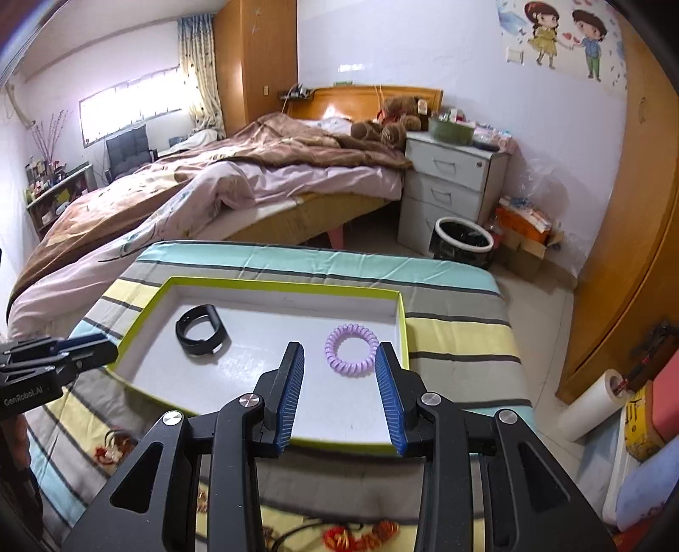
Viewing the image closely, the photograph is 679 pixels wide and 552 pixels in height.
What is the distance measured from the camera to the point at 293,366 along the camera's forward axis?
99mm

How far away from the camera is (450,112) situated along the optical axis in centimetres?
111.5

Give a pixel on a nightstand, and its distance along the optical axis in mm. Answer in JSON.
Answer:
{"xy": [450, 178], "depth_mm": 949}

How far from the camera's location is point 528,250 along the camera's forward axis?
98.3cm

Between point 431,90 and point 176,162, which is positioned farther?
point 176,162

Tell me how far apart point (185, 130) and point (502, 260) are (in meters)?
3.00

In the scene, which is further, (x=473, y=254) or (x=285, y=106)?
(x=285, y=106)

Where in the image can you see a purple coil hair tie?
(352, 350)

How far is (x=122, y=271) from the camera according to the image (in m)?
0.50

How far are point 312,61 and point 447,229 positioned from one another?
196.1 cm

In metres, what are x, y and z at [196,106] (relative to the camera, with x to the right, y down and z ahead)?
(-1.451, -1.843, 1.931)

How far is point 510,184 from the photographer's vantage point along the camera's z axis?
1.07m

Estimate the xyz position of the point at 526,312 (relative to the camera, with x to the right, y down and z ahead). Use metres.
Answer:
(0.842, 0.121, 0.940)

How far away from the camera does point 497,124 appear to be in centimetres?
100.0

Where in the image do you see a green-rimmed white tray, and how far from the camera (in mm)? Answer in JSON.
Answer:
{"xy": [401, 322], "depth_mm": 231}

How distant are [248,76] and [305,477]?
8.191ft

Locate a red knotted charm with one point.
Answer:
(357,537)

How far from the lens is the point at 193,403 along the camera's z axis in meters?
0.19

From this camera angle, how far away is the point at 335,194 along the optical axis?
0.94 meters

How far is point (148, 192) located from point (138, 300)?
945 mm

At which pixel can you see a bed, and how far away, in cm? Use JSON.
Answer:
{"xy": [237, 183], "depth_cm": 70.6}

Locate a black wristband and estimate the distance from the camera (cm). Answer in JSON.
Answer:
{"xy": [202, 331], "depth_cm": 25.5}
